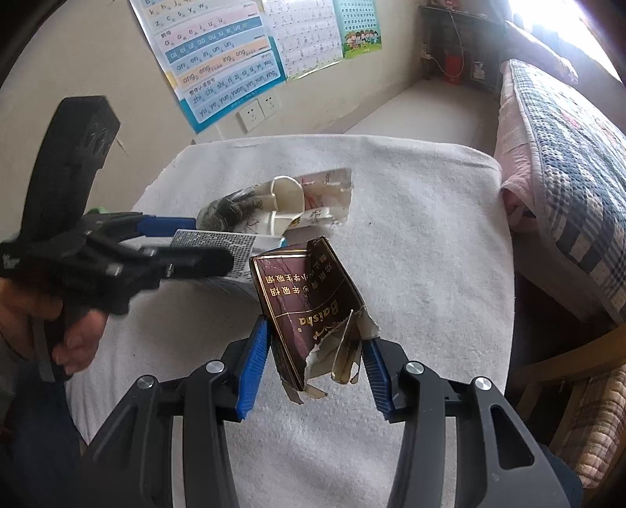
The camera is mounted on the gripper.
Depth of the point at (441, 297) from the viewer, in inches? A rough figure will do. 7 in
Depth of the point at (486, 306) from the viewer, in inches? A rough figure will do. 6 in
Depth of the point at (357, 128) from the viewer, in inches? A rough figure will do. 43 in
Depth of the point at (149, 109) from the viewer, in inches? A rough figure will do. 16 in
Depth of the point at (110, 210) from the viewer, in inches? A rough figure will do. 18 in
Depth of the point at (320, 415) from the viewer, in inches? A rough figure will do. 6 in
